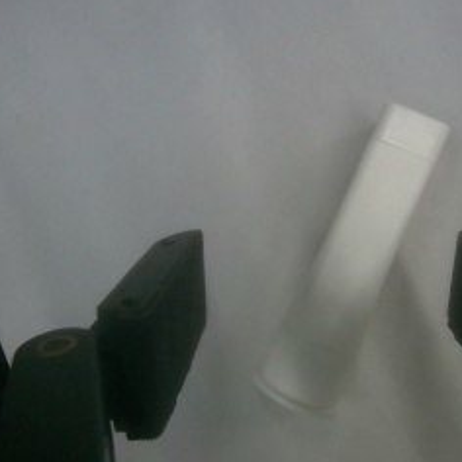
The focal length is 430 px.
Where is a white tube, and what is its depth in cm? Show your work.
Position in the image: (302, 376)
Edges: (290, 403), (426, 117)
Size in pixels = √((426 - 290)² + (403 - 117)²) = 317 px
True size ≈ 9.1 cm
Depth = focal length × true size / size in pixels = 430 × 9.1 / 317 = 12.3 cm
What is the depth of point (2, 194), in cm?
15.2
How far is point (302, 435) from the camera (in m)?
0.143
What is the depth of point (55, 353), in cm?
6.4
